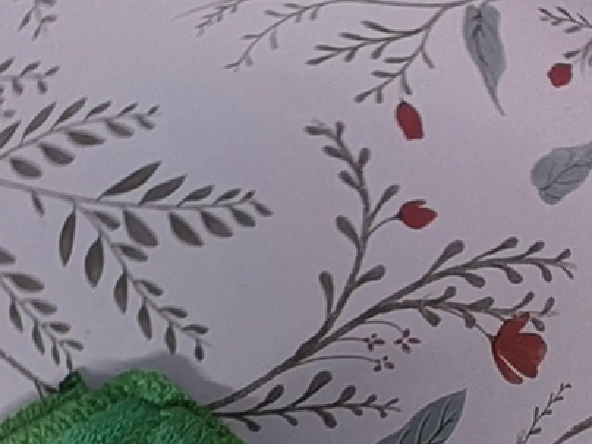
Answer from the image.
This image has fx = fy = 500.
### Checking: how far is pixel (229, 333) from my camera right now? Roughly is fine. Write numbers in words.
One hundred eight millimetres.

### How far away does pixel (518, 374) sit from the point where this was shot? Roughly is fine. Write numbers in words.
One hundred eleven millimetres.

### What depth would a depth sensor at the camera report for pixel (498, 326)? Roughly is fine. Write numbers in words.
One hundred thirteen millimetres.

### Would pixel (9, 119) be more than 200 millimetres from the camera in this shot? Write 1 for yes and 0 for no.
0

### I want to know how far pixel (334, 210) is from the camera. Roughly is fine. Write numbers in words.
One hundred fifteen millimetres.

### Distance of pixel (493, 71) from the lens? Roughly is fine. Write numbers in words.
One hundred twenty-four millimetres.

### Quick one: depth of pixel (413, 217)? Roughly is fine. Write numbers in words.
One hundred sixteen millimetres.

